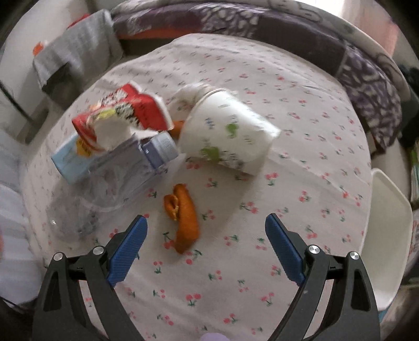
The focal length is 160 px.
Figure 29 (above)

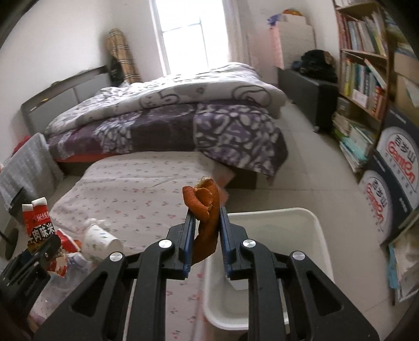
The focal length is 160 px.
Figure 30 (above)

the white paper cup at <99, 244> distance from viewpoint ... 23.5 cm
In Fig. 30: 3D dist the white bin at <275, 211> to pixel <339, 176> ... 67.7 cm
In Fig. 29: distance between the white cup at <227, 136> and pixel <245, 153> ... 2.1 cm
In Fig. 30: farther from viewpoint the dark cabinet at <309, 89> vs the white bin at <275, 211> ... the dark cabinet
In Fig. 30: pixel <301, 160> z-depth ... 79.1 cm
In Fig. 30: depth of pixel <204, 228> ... 10.2 cm
